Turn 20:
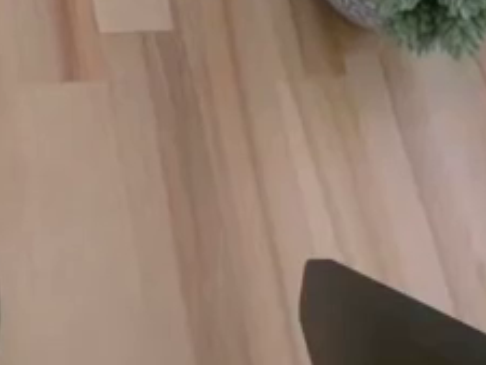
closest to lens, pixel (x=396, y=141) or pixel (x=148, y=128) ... pixel (x=148, y=128)
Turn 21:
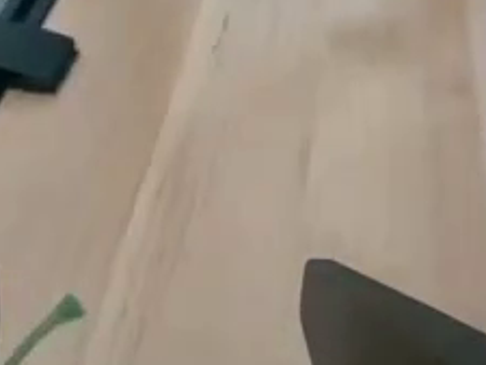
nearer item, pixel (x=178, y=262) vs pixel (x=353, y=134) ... pixel (x=178, y=262)
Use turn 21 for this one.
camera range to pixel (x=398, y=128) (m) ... 0.22
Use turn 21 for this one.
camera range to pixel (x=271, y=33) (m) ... 0.26
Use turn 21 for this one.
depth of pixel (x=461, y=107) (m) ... 0.23
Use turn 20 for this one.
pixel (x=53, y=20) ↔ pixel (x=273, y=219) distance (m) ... 0.15
